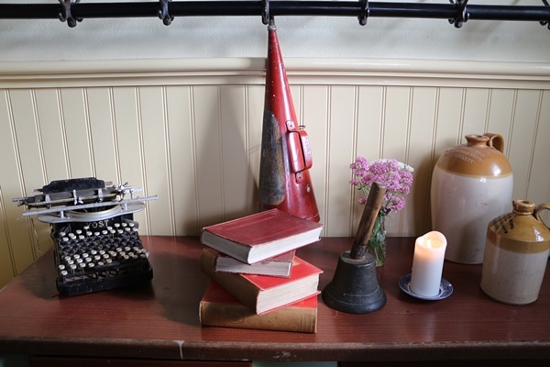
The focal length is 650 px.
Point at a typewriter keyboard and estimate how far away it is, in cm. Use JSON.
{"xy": [100, 259], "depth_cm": 152.7}
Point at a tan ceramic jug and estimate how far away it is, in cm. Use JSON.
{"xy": [470, 194], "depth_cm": 162.3}
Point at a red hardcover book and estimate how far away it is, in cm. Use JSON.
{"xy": [260, 235], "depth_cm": 143.5}
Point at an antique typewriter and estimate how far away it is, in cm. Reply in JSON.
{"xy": [92, 234], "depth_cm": 160.4}
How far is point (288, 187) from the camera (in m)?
1.683
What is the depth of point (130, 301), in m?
1.498
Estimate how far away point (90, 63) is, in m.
1.714
